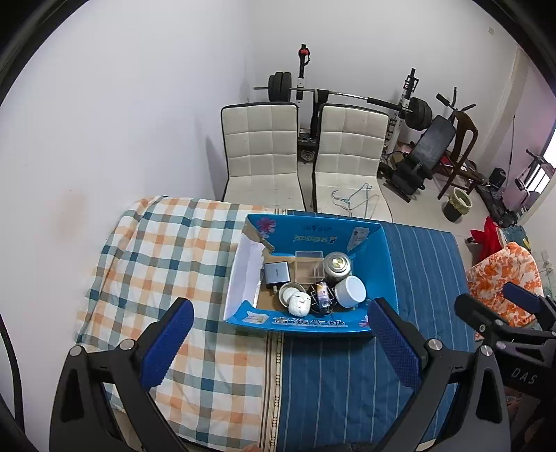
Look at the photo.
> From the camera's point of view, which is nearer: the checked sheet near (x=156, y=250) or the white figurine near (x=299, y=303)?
the white figurine
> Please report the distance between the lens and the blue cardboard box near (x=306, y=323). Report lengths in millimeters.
approximately 399 millimeters
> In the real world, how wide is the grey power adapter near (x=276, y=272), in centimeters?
approximately 5.6 centimeters
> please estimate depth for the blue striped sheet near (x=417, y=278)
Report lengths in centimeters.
approximately 51.2 centimeters
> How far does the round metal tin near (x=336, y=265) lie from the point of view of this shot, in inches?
approximately 18.7 inches
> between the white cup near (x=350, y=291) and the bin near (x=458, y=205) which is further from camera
the bin
